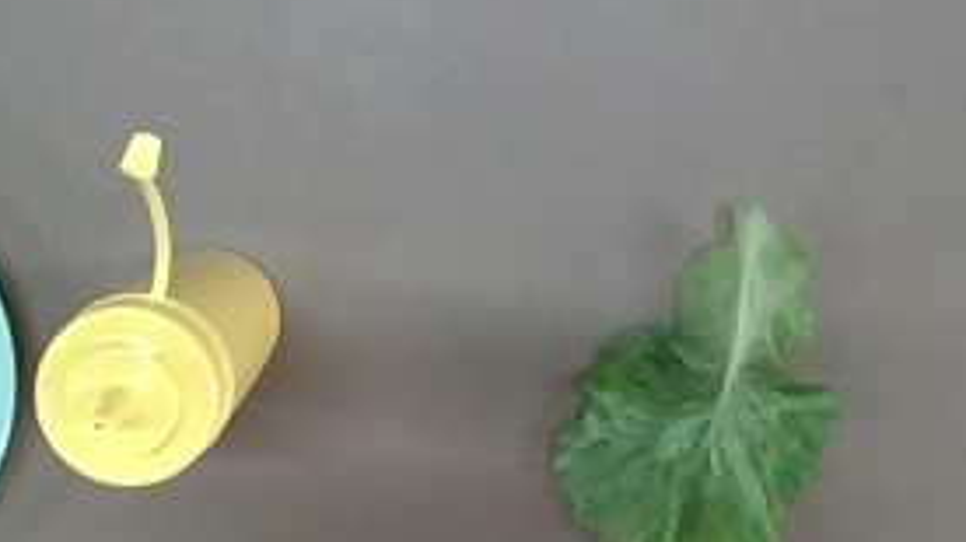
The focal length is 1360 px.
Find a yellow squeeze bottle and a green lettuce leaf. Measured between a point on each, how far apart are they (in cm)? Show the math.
Yellow squeeze bottle: pixel (138, 382), depth ≈ 43.8 cm
Green lettuce leaf: pixel (691, 442), depth ≈ 59.7 cm
Offset in the image plane ≈ 21.3 cm
Depth offset = 59.7 − 43.8 = 15.9 cm
Total distance = √(offset in the image plane² + depth offset²) = √(21.3² + 15.9²) = 26.6 cm
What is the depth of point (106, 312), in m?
0.445
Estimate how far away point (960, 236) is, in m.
0.606
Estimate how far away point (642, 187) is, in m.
0.604
